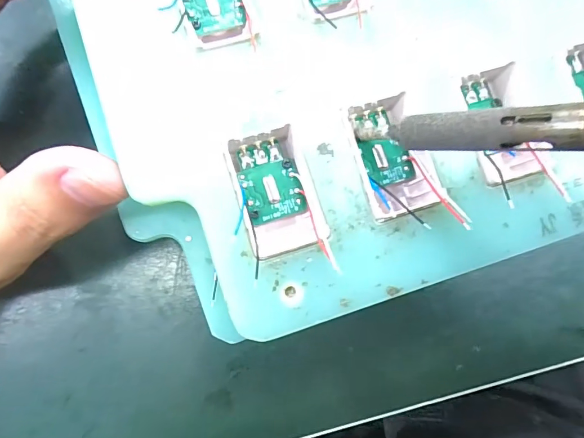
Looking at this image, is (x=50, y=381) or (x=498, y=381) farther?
(x=498, y=381)

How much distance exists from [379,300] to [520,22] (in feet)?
0.28

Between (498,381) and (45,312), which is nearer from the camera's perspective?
(45,312)

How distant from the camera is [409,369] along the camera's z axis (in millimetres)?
203

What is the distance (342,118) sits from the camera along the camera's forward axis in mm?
106

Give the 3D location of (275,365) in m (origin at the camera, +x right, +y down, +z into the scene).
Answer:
(-0.008, 0.069, 0.193)

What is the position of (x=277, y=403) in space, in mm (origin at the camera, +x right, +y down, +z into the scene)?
(-7, 87, 193)

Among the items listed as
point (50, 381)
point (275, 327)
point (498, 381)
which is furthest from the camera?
point (498, 381)

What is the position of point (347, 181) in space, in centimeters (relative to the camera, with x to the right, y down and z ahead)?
(1.4, -1.0, 10.5)

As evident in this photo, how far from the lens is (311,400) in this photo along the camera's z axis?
7.70 inches

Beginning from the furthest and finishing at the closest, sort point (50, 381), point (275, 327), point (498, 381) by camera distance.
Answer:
point (498, 381), point (50, 381), point (275, 327)

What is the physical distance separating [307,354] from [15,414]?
0.13 m

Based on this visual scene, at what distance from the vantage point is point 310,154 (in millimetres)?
105

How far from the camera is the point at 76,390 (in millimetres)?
179

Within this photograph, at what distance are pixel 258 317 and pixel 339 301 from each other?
0.02 m

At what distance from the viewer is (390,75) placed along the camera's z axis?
0.357 feet

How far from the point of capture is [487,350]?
21.0 centimetres

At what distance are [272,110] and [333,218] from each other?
0.03m

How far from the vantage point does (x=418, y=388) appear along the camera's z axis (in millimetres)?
202

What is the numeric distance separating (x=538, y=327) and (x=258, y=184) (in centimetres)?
18.1

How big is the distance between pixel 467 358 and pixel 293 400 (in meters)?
0.09

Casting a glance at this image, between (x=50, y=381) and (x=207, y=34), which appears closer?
(x=207, y=34)

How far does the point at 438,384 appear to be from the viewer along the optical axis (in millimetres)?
204
